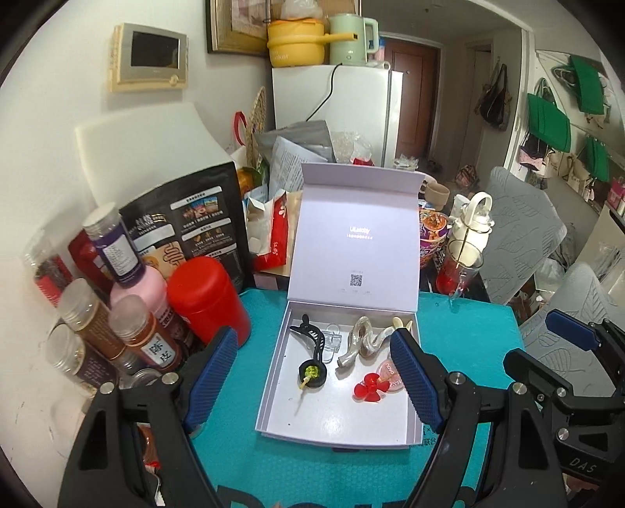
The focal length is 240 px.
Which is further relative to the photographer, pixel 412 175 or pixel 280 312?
pixel 280 312

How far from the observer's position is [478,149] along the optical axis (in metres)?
1.801

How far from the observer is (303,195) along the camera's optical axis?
43.8 cm

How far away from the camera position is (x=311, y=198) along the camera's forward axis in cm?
43.5

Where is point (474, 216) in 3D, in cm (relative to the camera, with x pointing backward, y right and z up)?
(-44.4, 37.0, 10.8)

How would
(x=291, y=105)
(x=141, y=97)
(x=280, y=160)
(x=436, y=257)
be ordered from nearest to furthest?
(x=141, y=97) → (x=280, y=160) → (x=436, y=257) → (x=291, y=105)

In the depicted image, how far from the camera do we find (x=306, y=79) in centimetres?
71.3

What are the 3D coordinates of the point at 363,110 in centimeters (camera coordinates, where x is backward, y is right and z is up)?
(-77.6, 20.4, 59.5)

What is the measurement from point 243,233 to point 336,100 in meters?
0.711

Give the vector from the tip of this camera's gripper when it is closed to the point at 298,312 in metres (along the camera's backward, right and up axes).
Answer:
(-0.285, -0.022, -0.050)

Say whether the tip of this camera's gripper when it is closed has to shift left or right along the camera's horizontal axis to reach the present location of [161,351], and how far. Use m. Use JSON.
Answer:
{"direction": "left", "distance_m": 0.195}

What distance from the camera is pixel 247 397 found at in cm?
33.0

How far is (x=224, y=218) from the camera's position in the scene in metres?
0.366

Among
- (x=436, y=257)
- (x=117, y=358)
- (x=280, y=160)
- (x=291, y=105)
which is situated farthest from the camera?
(x=291, y=105)

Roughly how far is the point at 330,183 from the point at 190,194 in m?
0.251

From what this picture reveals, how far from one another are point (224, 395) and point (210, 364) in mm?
316

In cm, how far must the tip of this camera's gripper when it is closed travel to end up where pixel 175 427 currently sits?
9.0

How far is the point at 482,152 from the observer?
171.7cm

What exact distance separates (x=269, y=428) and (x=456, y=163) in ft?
11.007

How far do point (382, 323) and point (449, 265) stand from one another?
7.39 inches

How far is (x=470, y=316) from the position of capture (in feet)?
1.342

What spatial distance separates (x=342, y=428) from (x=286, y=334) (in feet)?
0.591

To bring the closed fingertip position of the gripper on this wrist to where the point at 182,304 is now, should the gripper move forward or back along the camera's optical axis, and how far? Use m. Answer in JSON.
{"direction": "forward", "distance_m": 0.164}

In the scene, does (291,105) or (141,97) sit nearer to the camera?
(141,97)

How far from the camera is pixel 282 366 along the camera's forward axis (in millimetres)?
367

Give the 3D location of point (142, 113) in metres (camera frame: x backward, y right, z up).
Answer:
(-0.312, -0.332, 0.297)

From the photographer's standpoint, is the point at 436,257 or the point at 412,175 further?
the point at 436,257
